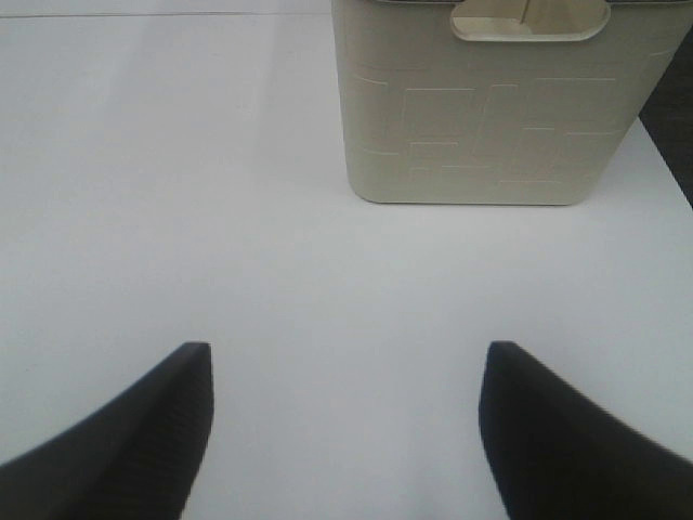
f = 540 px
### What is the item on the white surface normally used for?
It is normally used for storing and carrying things.

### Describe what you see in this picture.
A beige plastic bin with a woven-looking pattern sits at the back of a plain white surface, with two dark, blurry gripper fingers reaching in from the bottom corners.

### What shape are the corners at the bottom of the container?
The bottom corners are rounded.

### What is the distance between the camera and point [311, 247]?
44.7 centimeters

